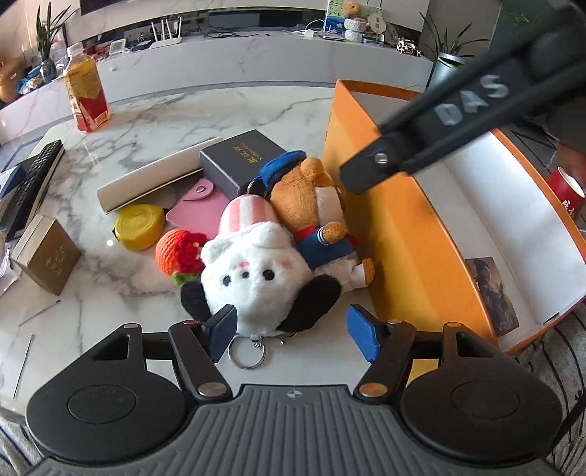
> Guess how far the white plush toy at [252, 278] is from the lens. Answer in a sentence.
Looking through the camera, the white plush toy at [252, 278] is about 137 mm away.
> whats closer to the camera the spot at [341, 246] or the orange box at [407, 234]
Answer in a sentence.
Comparing the spot at [341, 246] with the orange box at [407, 234], the nearer to the camera is the orange box at [407, 234].
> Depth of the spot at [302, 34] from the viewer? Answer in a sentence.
Relative to the camera, the spot at [302, 34] sits at a depth of 1250 mm.
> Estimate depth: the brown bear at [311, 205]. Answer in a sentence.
Along the camera's viewing axis, the brown bear at [311, 205] is 160 mm out.
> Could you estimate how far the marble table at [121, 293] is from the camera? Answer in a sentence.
The marble table at [121, 293] has a depth from the camera of 170 mm.
